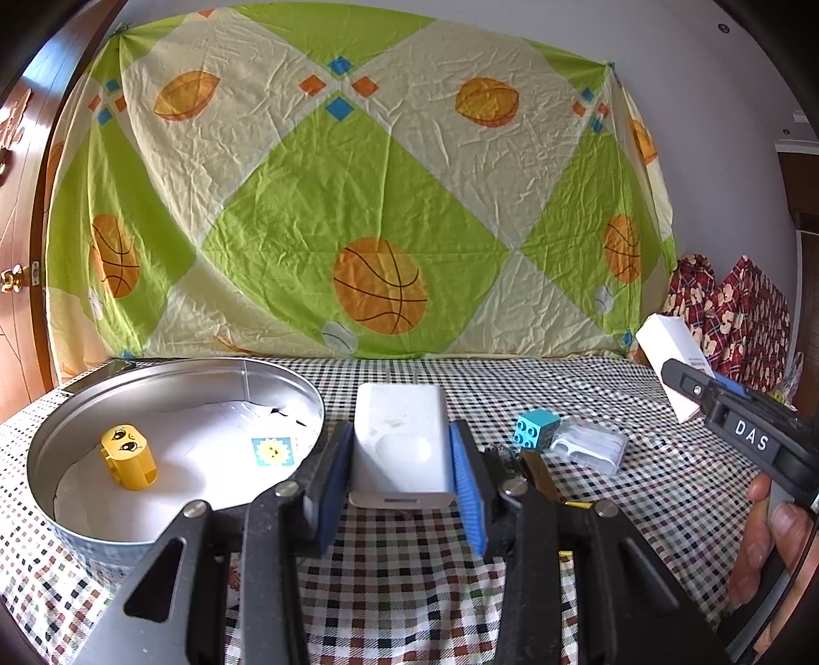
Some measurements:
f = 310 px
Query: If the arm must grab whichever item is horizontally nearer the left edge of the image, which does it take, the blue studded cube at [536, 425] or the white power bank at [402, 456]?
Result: the white power bank
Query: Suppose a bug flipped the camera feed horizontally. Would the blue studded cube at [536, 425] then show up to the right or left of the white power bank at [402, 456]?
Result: left
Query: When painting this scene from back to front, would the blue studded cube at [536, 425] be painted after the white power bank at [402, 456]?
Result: no
